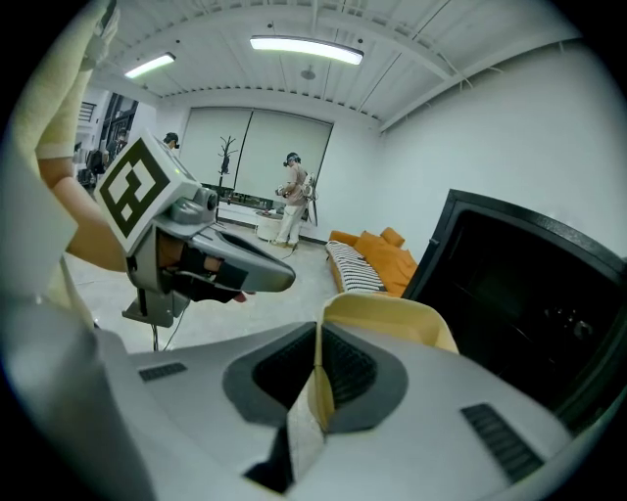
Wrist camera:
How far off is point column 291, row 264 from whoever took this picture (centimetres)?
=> About 197.5 centimetres.
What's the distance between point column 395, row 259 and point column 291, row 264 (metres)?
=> About 1.285 metres.
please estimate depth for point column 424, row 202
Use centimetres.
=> About 128.0 centimetres.
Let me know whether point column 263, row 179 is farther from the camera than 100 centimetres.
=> Yes.
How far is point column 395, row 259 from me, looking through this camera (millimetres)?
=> About 1303 millimetres.
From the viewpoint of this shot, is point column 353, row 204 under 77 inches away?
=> No.
